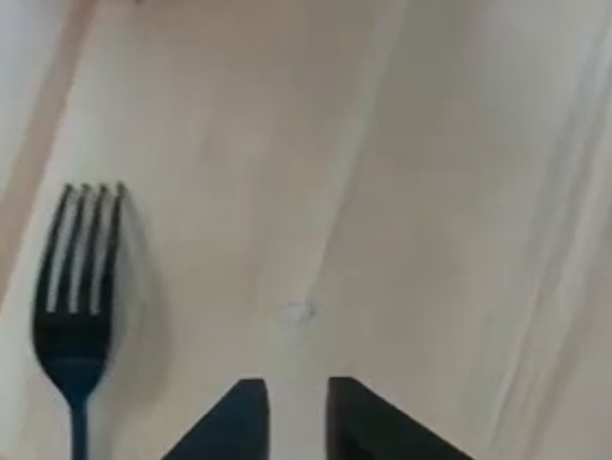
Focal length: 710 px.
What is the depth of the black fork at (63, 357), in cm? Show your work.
Actual span ~ 1.9 cm
Opposite edges: (38, 356), (106, 361)
Span in the image = sqrt((106 - 38)**2 + (361 - 356)**2) = 68 px
Depth = focal length * actual span / span in the image = 710 * 1.9 / 68 = 19.8 cm
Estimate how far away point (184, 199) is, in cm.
19.6
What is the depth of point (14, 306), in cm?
20.8
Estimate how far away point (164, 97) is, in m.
0.20
